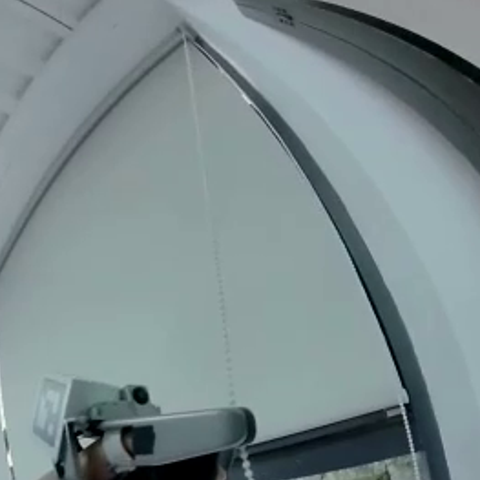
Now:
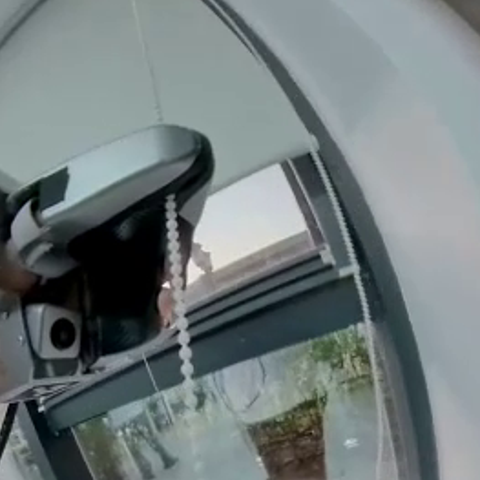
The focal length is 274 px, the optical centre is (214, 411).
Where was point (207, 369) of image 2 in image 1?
out of view
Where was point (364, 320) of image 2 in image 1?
[409, 451]
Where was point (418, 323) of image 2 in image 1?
[457, 465]
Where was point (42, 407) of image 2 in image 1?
out of view
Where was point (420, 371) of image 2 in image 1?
out of view
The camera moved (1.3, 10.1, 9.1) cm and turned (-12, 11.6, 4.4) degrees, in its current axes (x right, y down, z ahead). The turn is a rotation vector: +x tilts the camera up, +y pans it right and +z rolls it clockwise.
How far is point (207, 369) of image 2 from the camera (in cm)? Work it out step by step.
Same point in image 1: out of view, so can't triangulate
Depth ≈ 51.1 cm
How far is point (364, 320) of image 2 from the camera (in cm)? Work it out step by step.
Same point in image 1: (409, 451)
Lens distortion: too large to triangulate
Depth ≈ 39.5 cm
